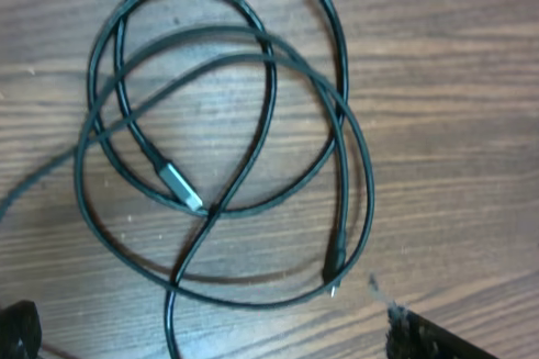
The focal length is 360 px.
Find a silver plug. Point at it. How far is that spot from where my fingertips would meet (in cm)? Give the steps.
Where the fingertips would meet: pixel (215, 324), depth ~ 9.5 cm
Silver plug: pixel (183, 189), depth ~ 19.0 cm
Forward = object depth - fingertip depth = 19.0 - 9.5 = 9.5 cm
Right of the fingertips ~ -1.8 cm
Down from the fingertips ~ -3.9 cm
Straight-line distance = sqrt(forward**2 + right**2 + down**2) = sqrt(9.5**2 + (-1.8)**2 + (-3.9)**2) = 10.4 cm
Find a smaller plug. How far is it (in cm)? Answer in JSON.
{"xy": [332, 269], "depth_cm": 22.1}
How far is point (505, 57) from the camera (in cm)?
21.4
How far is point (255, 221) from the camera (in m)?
0.208
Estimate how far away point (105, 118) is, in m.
0.183
